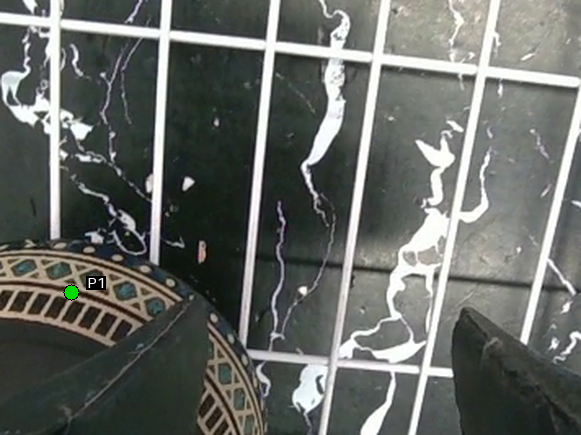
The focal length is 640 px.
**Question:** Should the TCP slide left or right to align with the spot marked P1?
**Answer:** left

